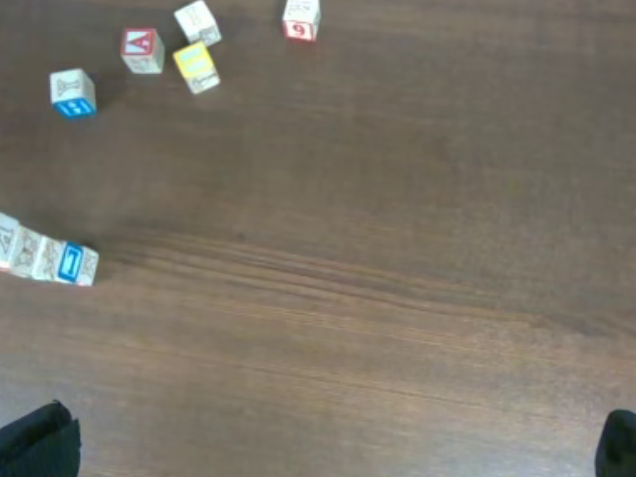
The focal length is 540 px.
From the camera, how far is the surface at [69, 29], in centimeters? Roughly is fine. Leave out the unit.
56
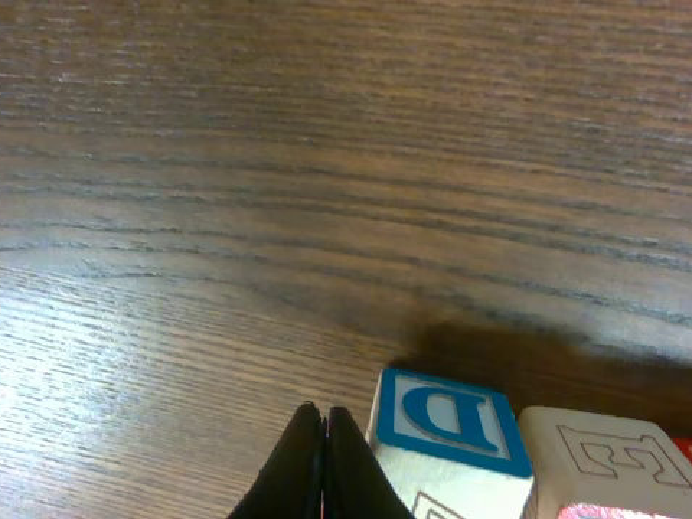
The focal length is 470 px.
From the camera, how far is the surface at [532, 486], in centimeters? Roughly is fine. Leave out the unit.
9
